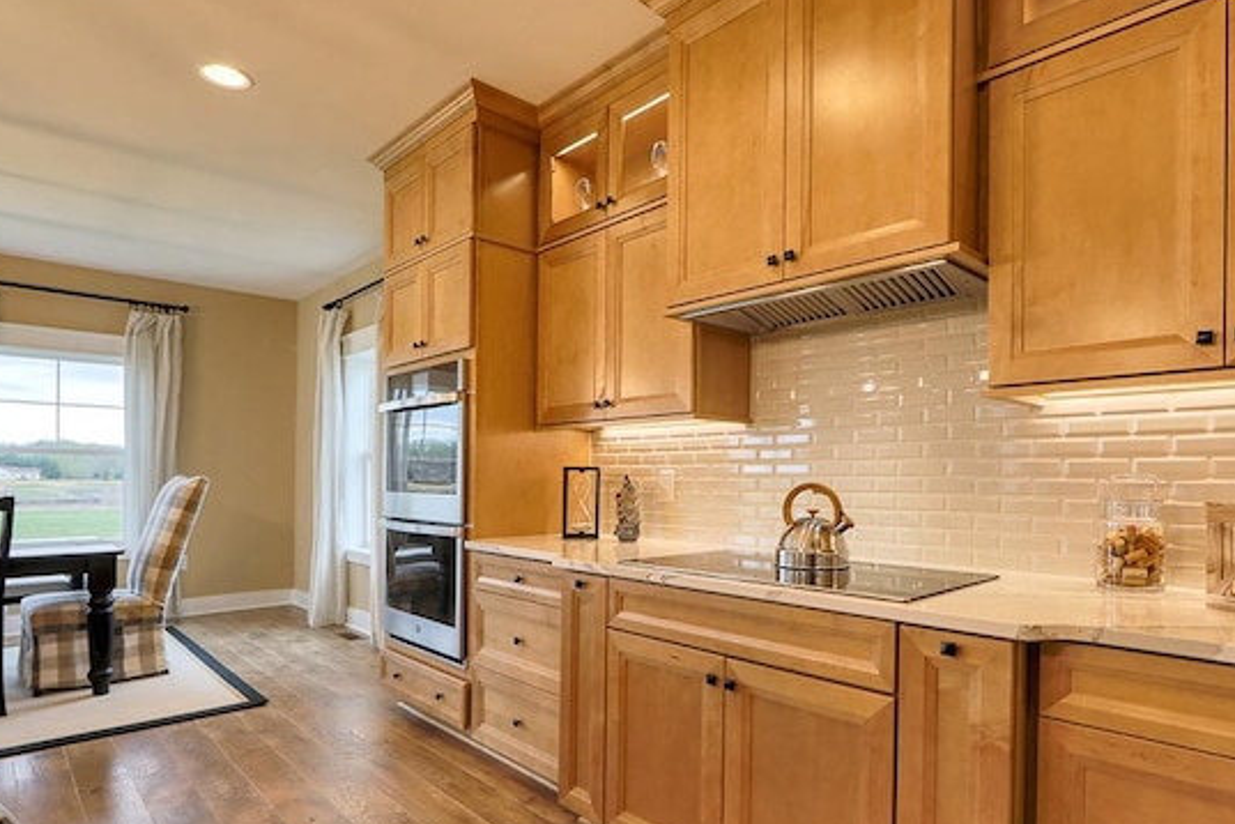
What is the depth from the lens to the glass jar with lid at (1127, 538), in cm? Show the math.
Opposite edges: (1134, 477), (1130, 588)
Real size across the line of sight ≈ 27.3 cm
Apparent size = sqrt((1134 - 1130)^2 + (588 - 477)^2) = 111 px
Focal length ≈ 730 px
Distance from the camera = focal length * real size / apparent size = 730 * 27.3 / 111 = 179.5 cm
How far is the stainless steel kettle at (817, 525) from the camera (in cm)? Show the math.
Opposite edges: (812, 481), (812, 574)
Real size across the line of sight ≈ 24.9 cm
Apparent size = 574 - 481 = 93 px
Distance from the camera = focal length * real size / apparent size = 730 * 24.9 / 93 = 195.5 cm
